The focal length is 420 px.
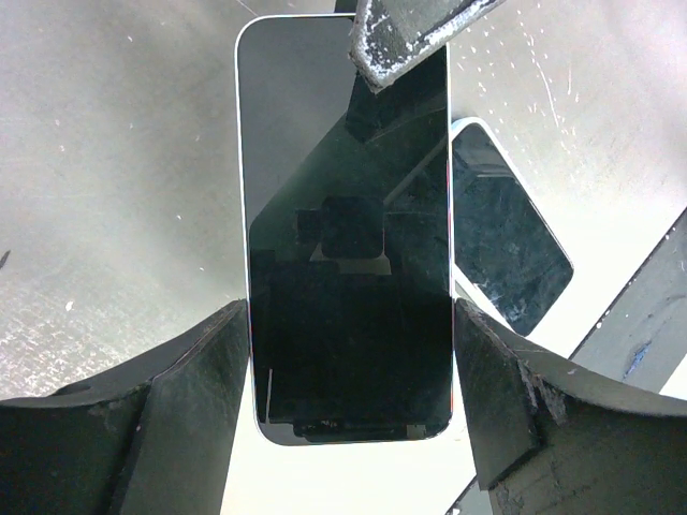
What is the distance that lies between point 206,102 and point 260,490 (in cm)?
21.7

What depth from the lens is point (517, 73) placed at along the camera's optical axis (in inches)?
10.59

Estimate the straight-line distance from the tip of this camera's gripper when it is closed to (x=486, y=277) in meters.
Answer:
0.15

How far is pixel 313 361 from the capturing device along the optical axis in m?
0.14

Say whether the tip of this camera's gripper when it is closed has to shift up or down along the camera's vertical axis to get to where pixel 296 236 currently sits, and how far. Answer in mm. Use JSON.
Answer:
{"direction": "up", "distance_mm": 26}

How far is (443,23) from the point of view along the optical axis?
0.09m

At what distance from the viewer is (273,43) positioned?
13.3 cm

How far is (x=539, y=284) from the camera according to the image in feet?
0.96

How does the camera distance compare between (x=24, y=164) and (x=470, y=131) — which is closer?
(x=24, y=164)

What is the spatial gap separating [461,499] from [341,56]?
0.32 m

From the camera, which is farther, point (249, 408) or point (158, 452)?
point (249, 408)

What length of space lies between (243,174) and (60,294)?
119mm

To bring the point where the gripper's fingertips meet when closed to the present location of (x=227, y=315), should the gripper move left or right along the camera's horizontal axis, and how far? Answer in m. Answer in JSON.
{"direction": "left", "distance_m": 0.038}

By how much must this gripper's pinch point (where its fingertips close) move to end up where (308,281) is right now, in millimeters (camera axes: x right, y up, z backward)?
(-14, 11, 9)

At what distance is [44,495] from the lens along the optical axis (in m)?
0.05

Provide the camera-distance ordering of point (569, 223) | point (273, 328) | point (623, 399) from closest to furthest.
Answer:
1. point (623, 399)
2. point (273, 328)
3. point (569, 223)

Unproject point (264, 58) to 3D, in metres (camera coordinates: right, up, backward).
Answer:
(-0.027, 0.064, -0.133)

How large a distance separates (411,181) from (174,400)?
3.71 inches

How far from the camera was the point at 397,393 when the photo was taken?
14.5 cm

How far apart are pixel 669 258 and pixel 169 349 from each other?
42.0cm

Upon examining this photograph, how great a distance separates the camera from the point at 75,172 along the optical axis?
183 millimetres

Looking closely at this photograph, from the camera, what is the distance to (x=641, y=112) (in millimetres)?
321

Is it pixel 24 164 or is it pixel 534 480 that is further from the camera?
pixel 24 164

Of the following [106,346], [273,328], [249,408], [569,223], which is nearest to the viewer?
[273,328]

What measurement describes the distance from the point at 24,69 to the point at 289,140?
126 mm

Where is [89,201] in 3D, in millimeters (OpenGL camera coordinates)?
(-117, 26, -187)

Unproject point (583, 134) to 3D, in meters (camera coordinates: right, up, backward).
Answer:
(0.170, 0.089, -0.301)
